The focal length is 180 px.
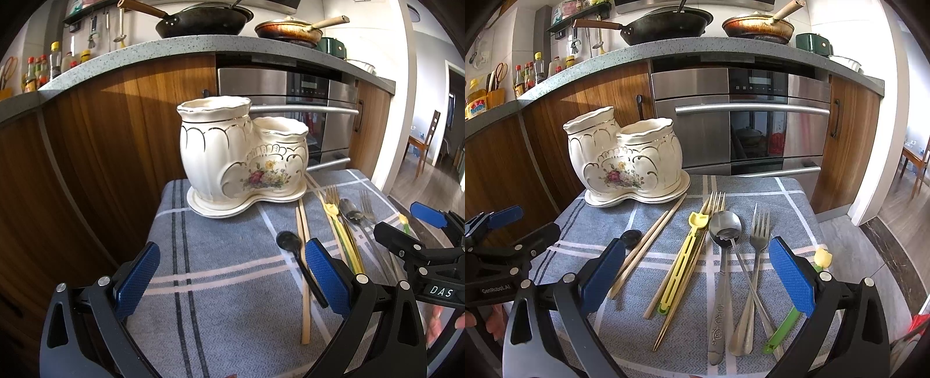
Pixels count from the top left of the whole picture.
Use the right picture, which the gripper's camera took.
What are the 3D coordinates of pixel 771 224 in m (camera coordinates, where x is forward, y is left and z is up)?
(0.219, -0.101, -0.044)

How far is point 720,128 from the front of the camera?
0.481 m

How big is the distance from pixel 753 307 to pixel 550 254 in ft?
0.915

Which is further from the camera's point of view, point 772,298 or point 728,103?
point 728,103

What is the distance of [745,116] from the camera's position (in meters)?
0.466

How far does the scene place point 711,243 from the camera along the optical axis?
20.6 centimetres

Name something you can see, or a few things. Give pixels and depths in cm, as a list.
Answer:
- steel spoon (722, 261): 18.3 cm
- gold fork (716, 200): 27.2 cm
- steel fork (757, 261): 17.6 cm
- yellow utensil (685, 261): 17.9 cm
- blue plaid cloth (790, 203): 24.6 cm
- cream two-pot ceramic utensil holder (624, 162): 22.0 cm

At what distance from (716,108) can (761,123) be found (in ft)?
0.543

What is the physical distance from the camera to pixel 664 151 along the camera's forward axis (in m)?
0.221

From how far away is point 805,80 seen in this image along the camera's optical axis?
40.3 cm

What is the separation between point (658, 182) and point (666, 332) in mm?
180

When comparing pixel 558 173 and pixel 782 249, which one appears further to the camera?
pixel 558 173

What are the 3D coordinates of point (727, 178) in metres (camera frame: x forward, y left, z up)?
(0.316, -0.058, 0.021)

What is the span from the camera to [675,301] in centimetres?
14.5

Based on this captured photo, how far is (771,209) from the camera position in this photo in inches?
9.53

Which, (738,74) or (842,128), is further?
(842,128)

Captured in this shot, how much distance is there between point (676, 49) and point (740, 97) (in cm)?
21.5

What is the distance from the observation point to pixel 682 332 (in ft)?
0.399
